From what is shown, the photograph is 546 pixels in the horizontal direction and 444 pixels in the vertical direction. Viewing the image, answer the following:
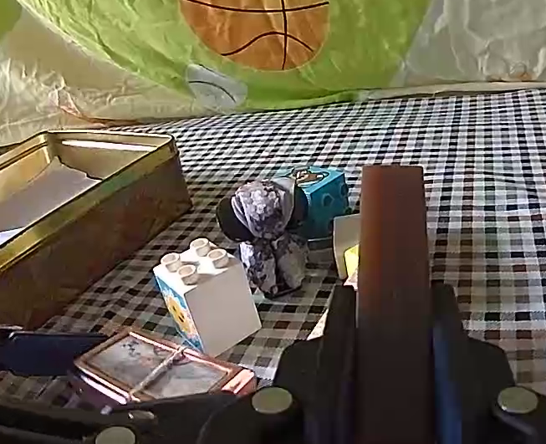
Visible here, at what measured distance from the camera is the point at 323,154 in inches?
16.53

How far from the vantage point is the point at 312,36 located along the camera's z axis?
0.477 metres

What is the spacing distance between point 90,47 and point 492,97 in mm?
455

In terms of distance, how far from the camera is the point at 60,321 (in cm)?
27.4

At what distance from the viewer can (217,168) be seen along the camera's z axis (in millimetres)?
436

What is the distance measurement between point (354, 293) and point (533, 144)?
309 millimetres

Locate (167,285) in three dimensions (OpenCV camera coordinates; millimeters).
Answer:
(-47, 28, 224)

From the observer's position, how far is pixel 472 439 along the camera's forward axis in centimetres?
7.0

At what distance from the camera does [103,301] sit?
0.285m

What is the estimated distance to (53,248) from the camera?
0.278m

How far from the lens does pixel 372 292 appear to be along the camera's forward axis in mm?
109

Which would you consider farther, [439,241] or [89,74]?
[89,74]

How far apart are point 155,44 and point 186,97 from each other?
0.072 metres

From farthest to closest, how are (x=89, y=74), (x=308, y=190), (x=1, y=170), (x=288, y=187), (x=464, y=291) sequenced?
(x=89, y=74) → (x=1, y=170) → (x=308, y=190) → (x=288, y=187) → (x=464, y=291)

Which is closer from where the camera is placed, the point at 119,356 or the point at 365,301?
the point at 365,301

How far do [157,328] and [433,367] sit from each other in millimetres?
183

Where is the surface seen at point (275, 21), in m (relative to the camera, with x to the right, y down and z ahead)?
(-0.003, -0.194, 0.477)
